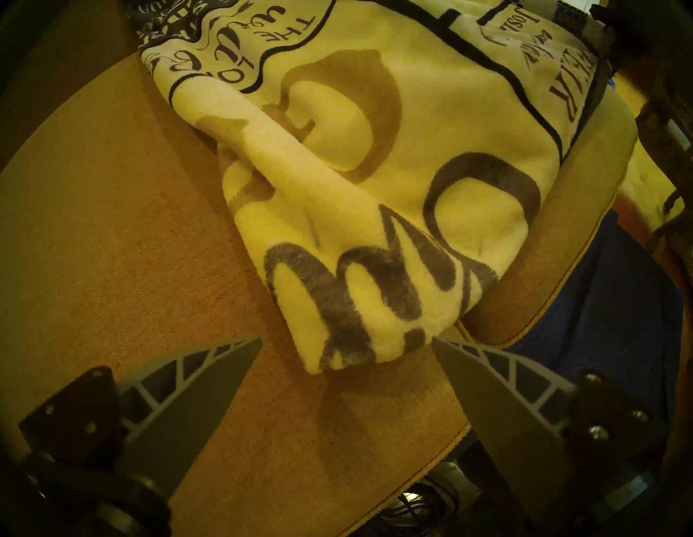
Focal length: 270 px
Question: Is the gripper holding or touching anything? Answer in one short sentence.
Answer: The gripper's jaws are open on either side of the end of the printed fabric, and they don't appear to be holding it.

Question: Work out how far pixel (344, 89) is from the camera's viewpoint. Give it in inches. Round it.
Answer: From the viewpoint of this photo, pixel (344, 89) is 8 inches away.

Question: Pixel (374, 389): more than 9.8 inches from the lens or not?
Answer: No.

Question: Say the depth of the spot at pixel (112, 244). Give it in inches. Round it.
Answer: Seen from the camera, the spot at pixel (112, 244) lies at a depth of 7 inches.

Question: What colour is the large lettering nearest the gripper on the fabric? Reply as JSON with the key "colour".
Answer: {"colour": "dark grey"}

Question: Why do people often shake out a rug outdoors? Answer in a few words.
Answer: To get rid of dust and crumbs.

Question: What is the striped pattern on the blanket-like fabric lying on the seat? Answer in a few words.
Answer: It isn't striped; it has printed lettering.

